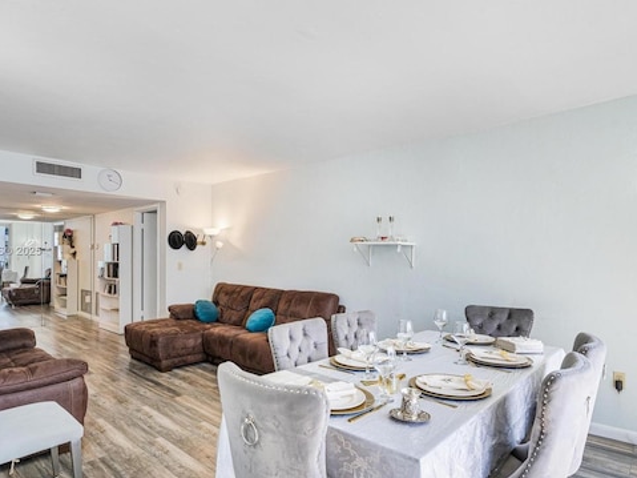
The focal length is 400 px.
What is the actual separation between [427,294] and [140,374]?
130 inches

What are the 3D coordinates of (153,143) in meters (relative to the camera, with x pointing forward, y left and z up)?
(4.09, 1.73, 1.00)

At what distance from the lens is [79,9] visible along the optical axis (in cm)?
186

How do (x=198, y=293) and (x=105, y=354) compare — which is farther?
(x=198, y=293)

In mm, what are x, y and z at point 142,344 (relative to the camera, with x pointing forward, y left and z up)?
(4651, 2135, -1276)

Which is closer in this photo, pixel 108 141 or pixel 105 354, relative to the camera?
pixel 108 141

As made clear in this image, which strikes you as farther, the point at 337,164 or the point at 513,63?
the point at 337,164

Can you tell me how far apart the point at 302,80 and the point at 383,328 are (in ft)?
8.82

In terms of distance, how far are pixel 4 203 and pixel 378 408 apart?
6945 mm

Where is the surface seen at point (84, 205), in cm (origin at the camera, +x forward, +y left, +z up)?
(627, 382, 54)

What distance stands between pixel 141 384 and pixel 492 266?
369cm

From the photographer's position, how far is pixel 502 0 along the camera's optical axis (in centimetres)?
192

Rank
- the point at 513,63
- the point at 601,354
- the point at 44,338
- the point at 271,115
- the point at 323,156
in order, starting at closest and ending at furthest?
1. the point at 601,354
2. the point at 513,63
3. the point at 271,115
4. the point at 323,156
5. the point at 44,338

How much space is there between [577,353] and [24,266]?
11106 mm

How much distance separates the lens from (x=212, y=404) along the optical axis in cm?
357

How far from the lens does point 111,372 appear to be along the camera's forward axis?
4452 millimetres

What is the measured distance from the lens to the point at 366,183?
4.57 meters

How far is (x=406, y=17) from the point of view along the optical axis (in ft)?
6.64

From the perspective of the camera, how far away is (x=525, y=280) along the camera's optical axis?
3.48 meters

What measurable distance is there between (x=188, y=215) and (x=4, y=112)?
3.14 meters

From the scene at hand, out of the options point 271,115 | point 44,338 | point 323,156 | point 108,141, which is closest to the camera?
point 271,115

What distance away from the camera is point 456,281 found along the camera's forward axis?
151 inches

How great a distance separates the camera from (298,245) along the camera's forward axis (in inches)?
205
